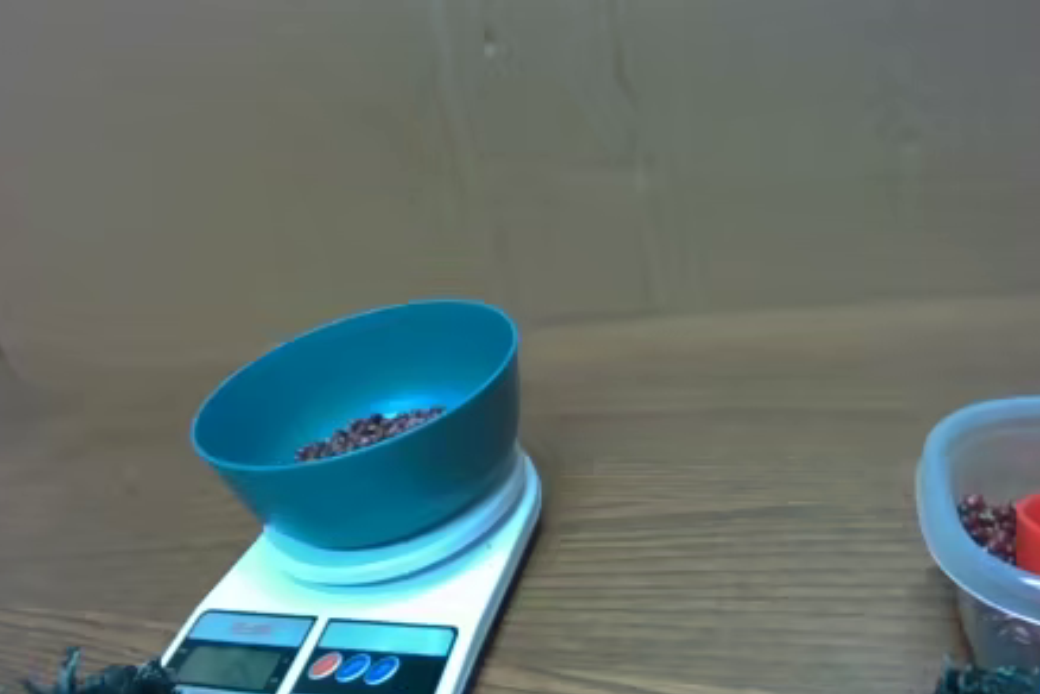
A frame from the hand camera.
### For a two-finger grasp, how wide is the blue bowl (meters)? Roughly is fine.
I'd say 0.14 m.

